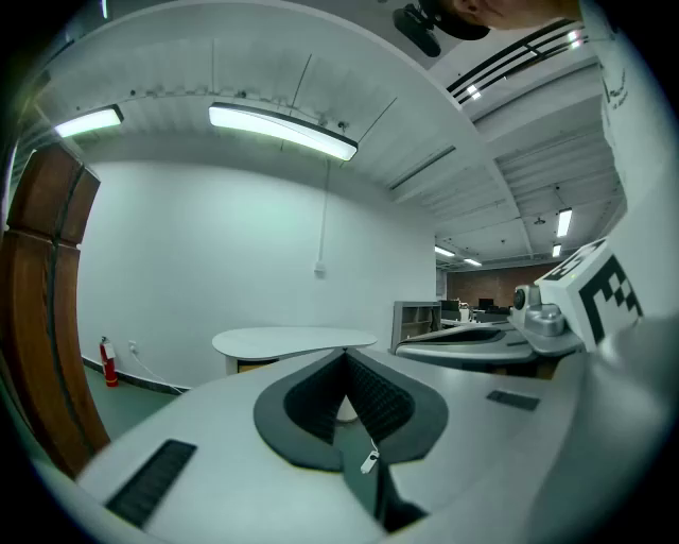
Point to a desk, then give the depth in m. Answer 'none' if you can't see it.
(292, 341), 0.99 meters
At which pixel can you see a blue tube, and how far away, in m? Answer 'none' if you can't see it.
none
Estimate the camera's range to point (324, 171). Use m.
About 1.63 meters
